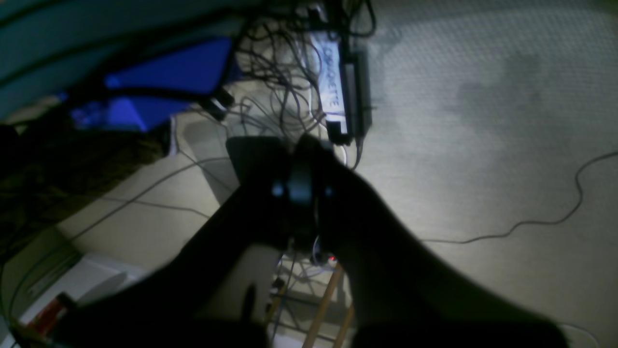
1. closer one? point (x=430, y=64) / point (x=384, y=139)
point (x=430, y=64)
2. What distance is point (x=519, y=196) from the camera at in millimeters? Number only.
588
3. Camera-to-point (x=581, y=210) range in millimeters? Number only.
558
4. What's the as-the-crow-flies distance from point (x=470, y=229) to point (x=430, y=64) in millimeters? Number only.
434
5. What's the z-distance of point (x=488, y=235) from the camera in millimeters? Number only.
669
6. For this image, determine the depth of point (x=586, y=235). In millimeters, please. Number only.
584
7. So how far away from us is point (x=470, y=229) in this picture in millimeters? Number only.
680
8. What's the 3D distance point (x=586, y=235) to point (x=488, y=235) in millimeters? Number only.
187
